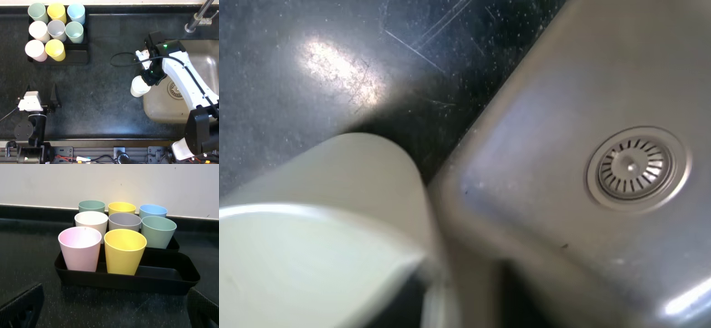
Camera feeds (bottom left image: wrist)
Let me know whether the pink cup at (79, 249) exceeds 100 mm in width. Reply YES or NO.
=> NO
